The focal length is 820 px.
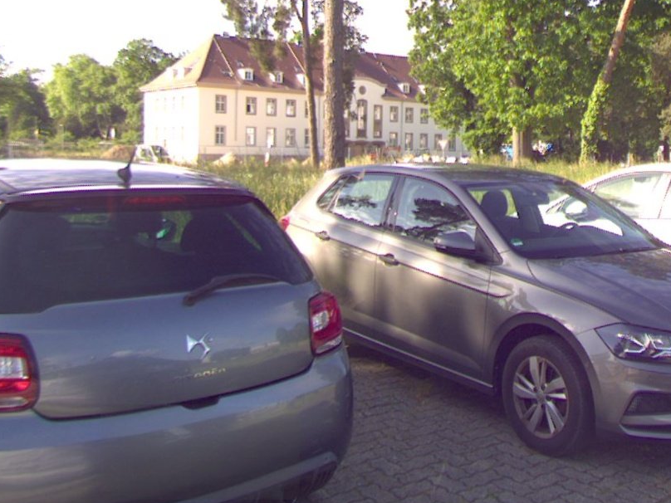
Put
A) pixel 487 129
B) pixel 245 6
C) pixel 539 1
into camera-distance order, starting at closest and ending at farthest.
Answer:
pixel 539 1, pixel 245 6, pixel 487 129

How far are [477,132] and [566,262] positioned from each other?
64.2 m

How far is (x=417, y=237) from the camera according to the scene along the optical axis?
528 centimetres

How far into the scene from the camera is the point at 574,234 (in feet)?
17.3

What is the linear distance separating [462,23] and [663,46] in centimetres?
1075

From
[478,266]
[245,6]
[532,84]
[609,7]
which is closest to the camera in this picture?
[478,266]

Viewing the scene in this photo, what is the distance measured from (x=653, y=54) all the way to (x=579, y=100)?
4.29 meters

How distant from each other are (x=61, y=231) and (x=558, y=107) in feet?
131

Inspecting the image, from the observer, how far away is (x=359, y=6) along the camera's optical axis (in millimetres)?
51949

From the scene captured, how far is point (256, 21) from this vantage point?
52297 mm

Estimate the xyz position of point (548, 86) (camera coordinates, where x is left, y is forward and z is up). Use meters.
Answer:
(-11.12, 41.38, 8.19)

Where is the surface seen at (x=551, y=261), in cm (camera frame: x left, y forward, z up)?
(-119, 444, -6)

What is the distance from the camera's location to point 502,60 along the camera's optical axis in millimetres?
41211

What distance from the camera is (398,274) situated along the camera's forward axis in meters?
5.30

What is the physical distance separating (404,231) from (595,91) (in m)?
36.5

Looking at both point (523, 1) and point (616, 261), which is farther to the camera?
point (523, 1)

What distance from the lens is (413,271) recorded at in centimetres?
523

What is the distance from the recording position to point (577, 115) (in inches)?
1725

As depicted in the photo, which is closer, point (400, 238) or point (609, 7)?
point (400, 238)

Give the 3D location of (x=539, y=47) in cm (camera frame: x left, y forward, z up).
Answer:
(-1025, 3973, 978)

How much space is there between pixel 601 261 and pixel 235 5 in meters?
49.6

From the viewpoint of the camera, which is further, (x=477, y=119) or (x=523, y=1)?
(x=477, y=119)

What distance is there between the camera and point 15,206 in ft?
10.3
